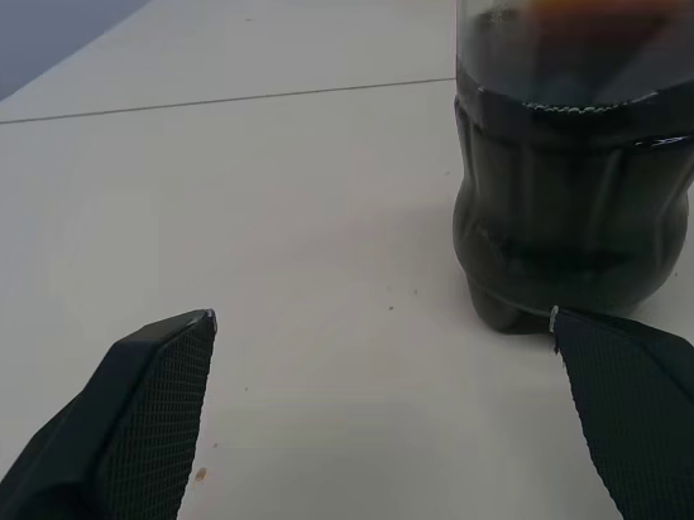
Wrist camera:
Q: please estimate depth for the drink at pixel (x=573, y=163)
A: It's about 104 millimeters away.
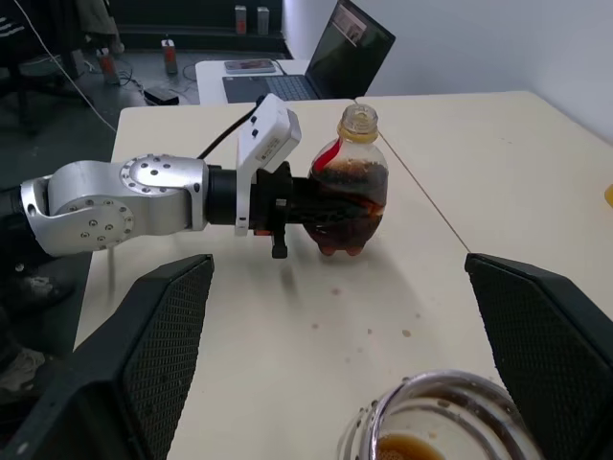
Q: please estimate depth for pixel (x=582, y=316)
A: It's about 66 millimeters away.
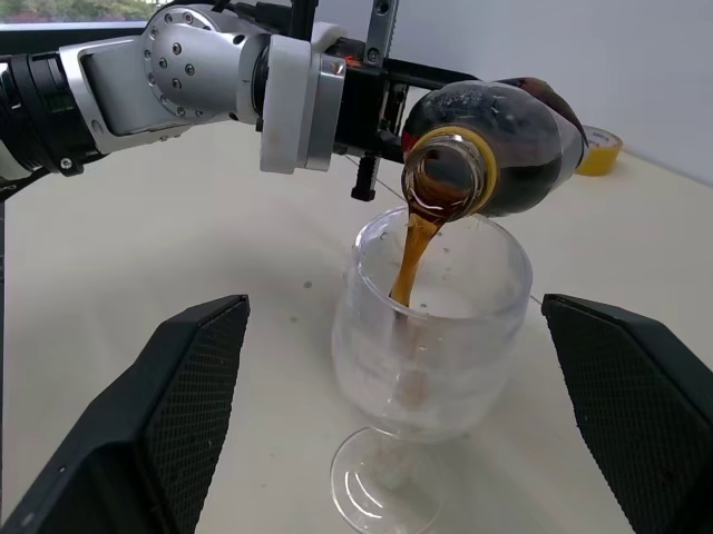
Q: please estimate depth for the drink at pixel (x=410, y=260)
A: It's about 162 millimeters away.
